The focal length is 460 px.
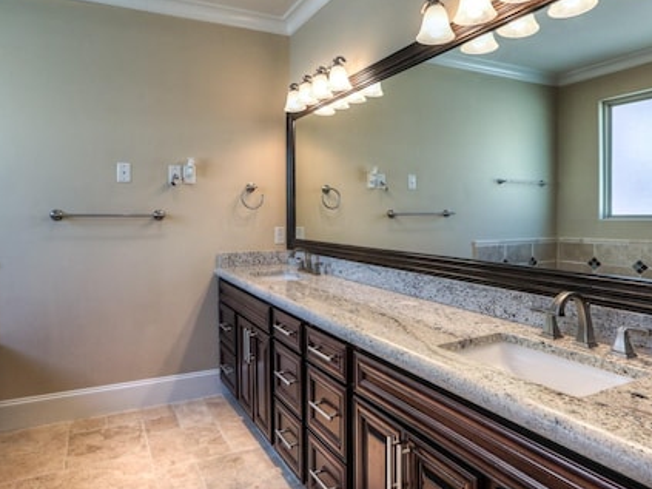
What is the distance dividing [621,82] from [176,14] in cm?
257

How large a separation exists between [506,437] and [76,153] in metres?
2.66

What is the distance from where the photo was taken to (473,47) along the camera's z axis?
172 centimetres

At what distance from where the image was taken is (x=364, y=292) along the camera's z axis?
7.28ft

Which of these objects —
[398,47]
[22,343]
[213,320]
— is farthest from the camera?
[213,320]

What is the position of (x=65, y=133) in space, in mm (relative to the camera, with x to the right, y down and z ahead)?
(-1516, -648, 2649)

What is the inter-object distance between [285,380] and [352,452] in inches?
22.0

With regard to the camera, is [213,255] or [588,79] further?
[213,255]

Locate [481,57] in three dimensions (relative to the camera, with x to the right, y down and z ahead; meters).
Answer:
(0.58, -0.70, 1.71)

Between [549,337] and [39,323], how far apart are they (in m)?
2.63

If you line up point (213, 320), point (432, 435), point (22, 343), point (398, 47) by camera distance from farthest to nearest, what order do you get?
point (213, 320) > point (22, 343) > point (398, 47) > point (432, 435)

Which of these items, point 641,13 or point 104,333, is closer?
point 641,13

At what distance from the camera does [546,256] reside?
1.52 metres

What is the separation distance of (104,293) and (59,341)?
1.15 ft

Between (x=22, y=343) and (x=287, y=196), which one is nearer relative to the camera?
(x=22, y=343)

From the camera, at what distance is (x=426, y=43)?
1.81 metres

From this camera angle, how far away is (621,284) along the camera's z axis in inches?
50.7

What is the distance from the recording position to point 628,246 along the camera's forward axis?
1.31 meters

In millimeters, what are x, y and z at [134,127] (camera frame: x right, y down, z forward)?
(-1174, -722, 2799)

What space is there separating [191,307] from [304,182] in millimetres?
1099

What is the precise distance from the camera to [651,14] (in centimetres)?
120

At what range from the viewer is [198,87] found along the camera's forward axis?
296 cm

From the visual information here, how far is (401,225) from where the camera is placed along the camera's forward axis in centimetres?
221
